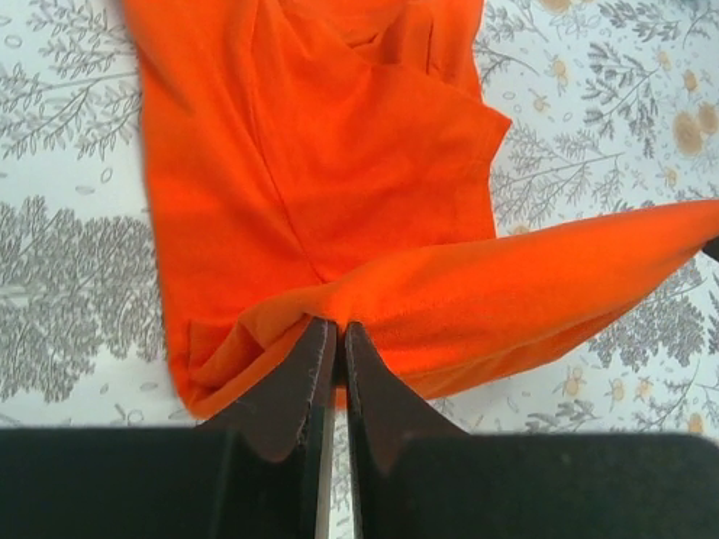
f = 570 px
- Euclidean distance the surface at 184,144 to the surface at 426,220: 14cm.
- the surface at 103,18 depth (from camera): 27cm.
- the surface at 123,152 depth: 27cm.
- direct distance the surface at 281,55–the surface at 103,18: 9cm.
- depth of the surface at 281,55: 29cm.
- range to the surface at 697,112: 52cm.
